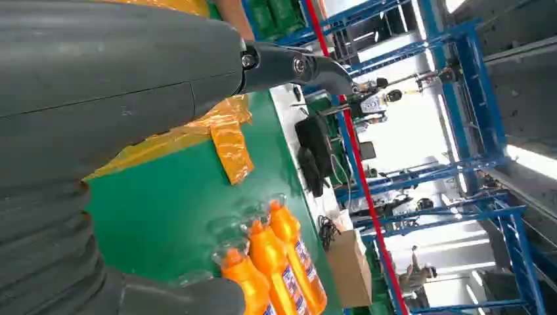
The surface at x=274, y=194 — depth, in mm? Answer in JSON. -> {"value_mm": 747}
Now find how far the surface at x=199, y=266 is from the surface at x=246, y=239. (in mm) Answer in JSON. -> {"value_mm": 149}
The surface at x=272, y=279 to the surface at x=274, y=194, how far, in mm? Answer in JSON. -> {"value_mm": 259}
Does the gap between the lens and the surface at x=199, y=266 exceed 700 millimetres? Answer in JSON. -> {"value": false}
